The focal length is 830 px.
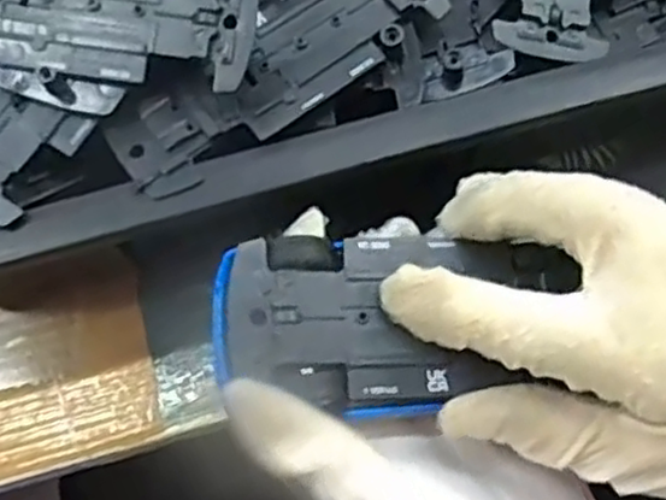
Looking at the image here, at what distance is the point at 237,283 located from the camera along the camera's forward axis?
0.792ft

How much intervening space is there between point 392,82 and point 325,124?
0.028 m

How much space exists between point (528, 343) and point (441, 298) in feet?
0.092

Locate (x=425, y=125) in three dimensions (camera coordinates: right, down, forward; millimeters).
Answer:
(33, -44, 293)

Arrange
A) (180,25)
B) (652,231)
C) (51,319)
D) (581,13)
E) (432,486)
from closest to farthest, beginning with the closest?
1. (652,231)
2. (432,486)
3. (180,25)
4. (581,13)
5. (51,319)

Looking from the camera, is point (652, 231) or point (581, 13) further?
point (581, 13)

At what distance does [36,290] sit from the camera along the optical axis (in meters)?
0.365

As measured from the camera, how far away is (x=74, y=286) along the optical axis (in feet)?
1.208

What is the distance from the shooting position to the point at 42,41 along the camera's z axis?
284mm

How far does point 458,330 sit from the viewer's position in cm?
23.1

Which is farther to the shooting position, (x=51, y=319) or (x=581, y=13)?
(x=51, y=319)

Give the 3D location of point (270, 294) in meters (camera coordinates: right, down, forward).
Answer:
(-0.018, 0.013, 0.242)

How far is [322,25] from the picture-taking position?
0.981 feet

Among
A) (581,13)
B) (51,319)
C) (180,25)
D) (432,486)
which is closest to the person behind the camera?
(432,486)

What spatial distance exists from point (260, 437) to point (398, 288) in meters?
0.060

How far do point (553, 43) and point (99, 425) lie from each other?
24.1cm

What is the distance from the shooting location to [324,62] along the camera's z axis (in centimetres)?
29.3

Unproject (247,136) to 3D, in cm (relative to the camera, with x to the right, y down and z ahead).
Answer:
(-2.9, -3.9, 28.9)

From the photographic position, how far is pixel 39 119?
0.287m

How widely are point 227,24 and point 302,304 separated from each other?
0.101m

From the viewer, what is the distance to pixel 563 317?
0.708 ft

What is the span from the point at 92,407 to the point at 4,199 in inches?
4.48

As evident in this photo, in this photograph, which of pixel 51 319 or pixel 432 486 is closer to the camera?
pixel 432 486
